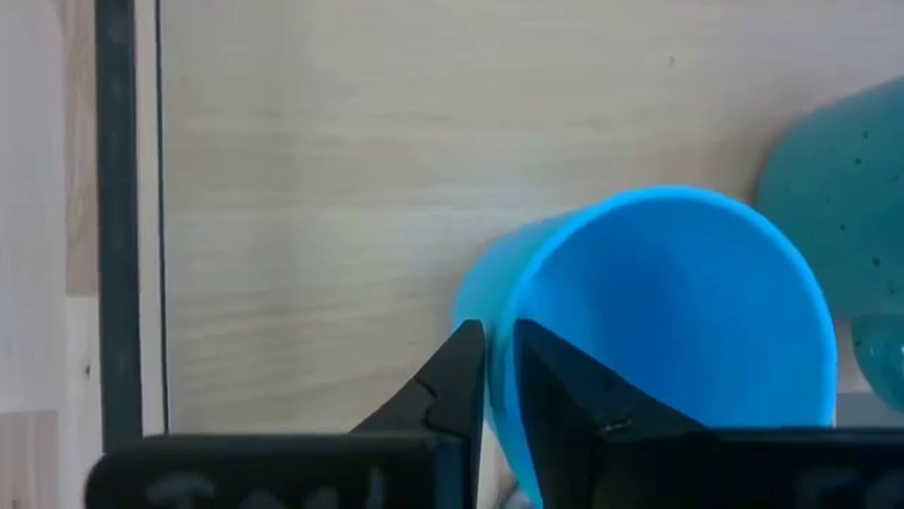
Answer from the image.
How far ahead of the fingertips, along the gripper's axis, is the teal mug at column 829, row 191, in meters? about 0.075 m
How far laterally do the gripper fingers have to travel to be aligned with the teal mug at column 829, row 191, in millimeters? right: 133 mm
